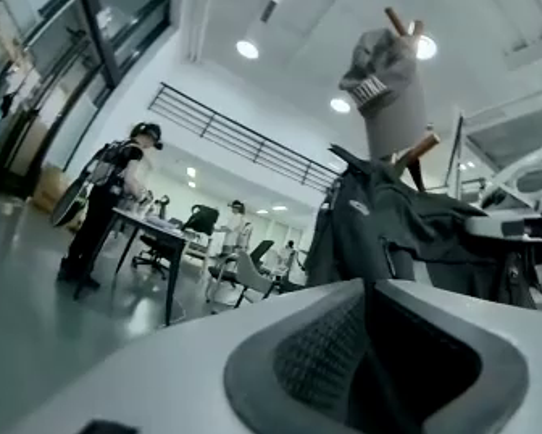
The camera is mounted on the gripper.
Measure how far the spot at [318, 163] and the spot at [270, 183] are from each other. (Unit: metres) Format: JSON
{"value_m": 1.356}
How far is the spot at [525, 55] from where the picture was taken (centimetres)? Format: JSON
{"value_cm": 79.4}
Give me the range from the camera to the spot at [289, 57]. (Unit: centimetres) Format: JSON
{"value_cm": 472.7}
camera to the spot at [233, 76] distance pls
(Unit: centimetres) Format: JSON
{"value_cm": 564.8}
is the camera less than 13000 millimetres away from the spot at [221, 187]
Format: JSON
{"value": true}
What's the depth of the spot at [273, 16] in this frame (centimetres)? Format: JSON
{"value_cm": 388.6}
